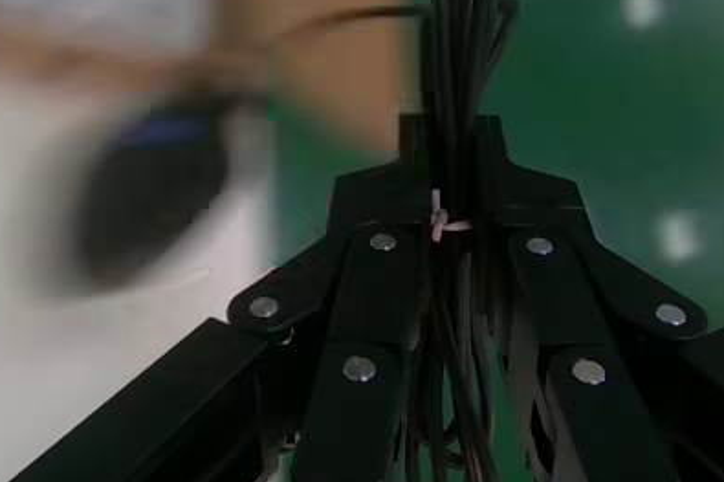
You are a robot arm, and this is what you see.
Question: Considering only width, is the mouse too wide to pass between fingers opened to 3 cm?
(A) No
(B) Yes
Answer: B

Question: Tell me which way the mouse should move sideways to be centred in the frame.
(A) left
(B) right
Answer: B

